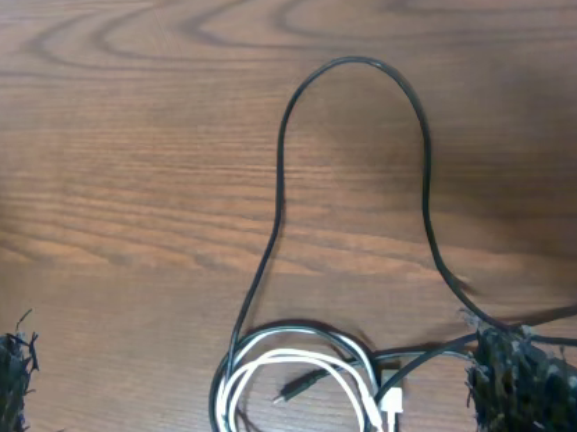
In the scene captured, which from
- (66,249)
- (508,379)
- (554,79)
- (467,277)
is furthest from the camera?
(66,249)

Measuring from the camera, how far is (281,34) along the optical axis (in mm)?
426

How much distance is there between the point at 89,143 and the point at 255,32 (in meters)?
0.196

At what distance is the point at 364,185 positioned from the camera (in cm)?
36.6

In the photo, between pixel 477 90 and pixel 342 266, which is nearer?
pixel 342 266

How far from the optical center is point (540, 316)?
0.317 metres

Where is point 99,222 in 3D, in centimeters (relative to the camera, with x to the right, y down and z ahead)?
(-17.5, 0.6, 40.0)

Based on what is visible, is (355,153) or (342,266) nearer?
(342,266)

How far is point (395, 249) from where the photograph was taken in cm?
34.7

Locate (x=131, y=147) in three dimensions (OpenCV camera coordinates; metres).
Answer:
(-0.151, -0.065, 0.418)

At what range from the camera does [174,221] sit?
0.387 meters

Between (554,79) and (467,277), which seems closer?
(467,277)

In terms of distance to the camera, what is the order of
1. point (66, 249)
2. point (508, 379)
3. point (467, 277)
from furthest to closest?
point (66, 249), point (467, 277), point (508, 379)

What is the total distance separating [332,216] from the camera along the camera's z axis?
36.3cm

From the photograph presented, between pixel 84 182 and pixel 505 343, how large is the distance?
0.410 meters

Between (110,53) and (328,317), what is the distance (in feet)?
1.158

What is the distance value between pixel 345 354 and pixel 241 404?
0.280 ft

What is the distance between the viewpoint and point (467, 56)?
38.4 centimetres

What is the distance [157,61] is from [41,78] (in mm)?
143

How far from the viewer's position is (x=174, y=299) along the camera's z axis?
14.38 inches

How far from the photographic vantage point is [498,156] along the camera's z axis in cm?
35.5

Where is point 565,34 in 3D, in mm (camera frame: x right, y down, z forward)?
(214, -143, 375)

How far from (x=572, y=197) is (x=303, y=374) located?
22.6 cm
